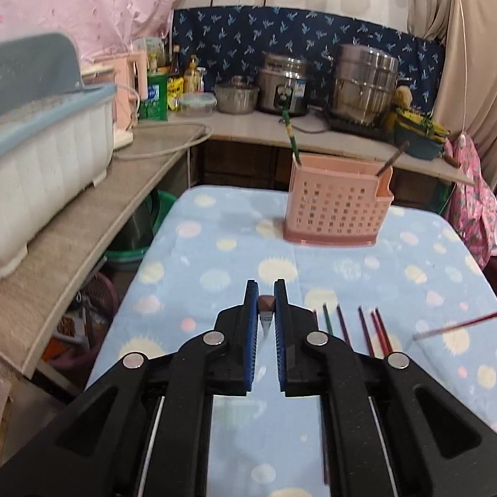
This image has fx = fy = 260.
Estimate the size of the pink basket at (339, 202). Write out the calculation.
Actual size: about 15.9 cm
Opposite edges: (334, 245), (344, 158)
Size in the image = sqrt((344 - 334)^2 + (245 - 158)^2) = 88 px
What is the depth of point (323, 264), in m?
0.427
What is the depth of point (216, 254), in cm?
42.3
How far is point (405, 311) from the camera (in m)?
0.352
